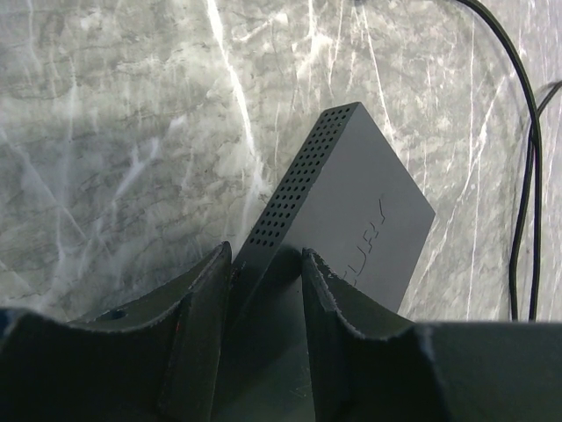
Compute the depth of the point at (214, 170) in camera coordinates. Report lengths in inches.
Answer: 6.0
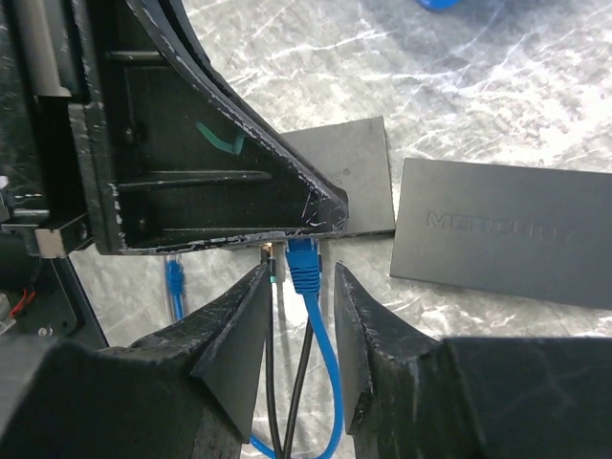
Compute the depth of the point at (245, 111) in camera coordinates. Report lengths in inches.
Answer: 5.3
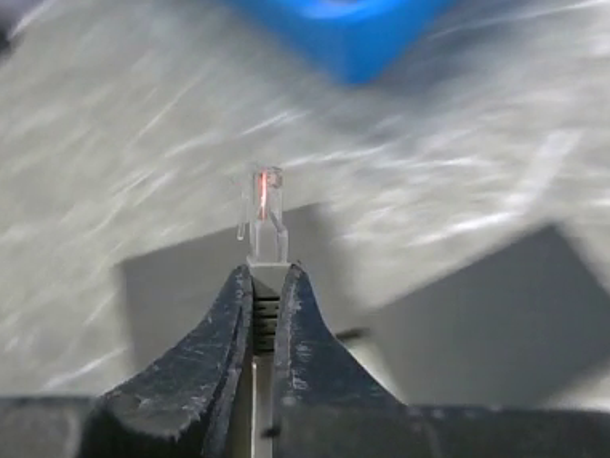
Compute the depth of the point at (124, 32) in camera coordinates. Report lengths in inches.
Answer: 23.2
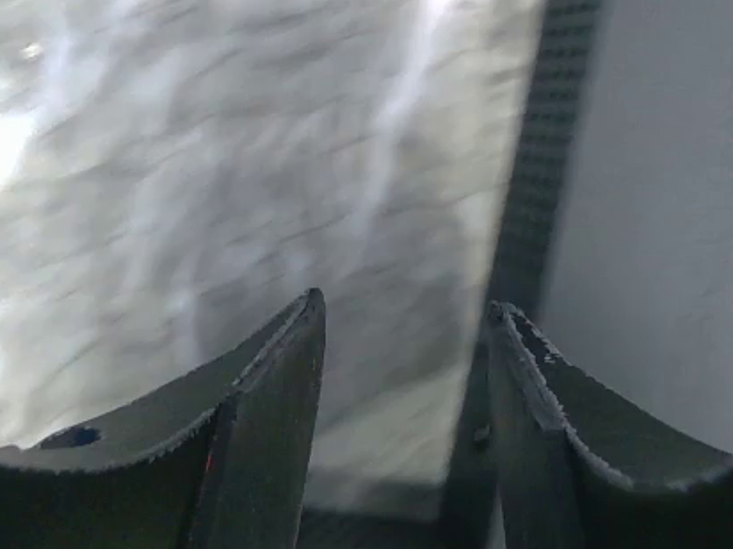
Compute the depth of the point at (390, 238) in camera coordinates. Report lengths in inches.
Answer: 6.5
